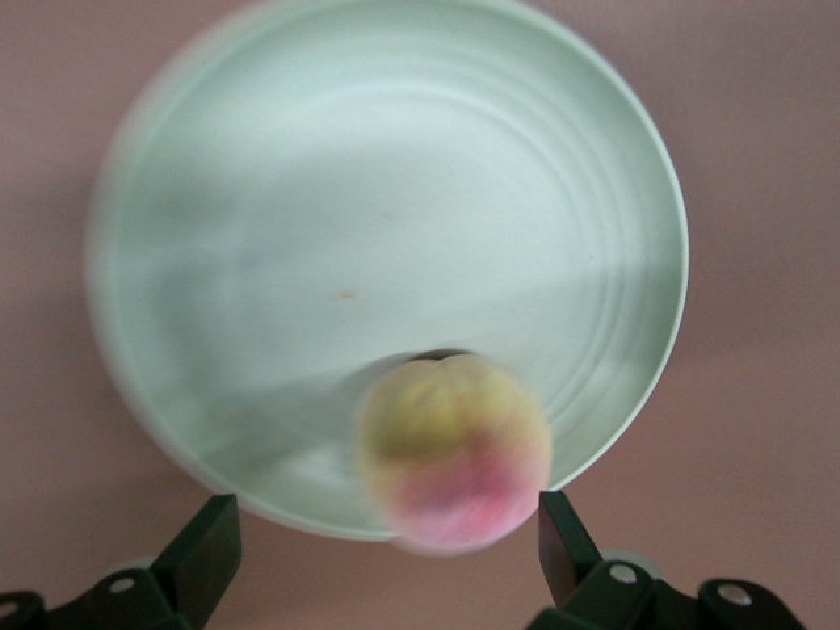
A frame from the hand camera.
Should the hand be moved left or right to match up with the peach?
[A] left [B] right
Answer: B
How far ahead, along the approach direction, is the pale green plate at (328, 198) from the gripper fingers?
[A] 45 mm [B] 25 mm
Answer: A
Which way is the pale green plate, left or right of the gripper jaws?
[A] left [B] right
Answer: A
What vertical offset, in the gripper frame, lies between the pale green plate and the gripper's approach axis?
[A] down 101 mm [B] up 101 mm
Answer: B
For the gripper to line up with the peach, what vertical move in the end effector's frame is needed, in mm?
Answer: Up 8 mm
Ignoring left-right and up-down, how far ahead of the fingers along the gripper's pointing direction is the peach, in mm?
Answer: 21 mm
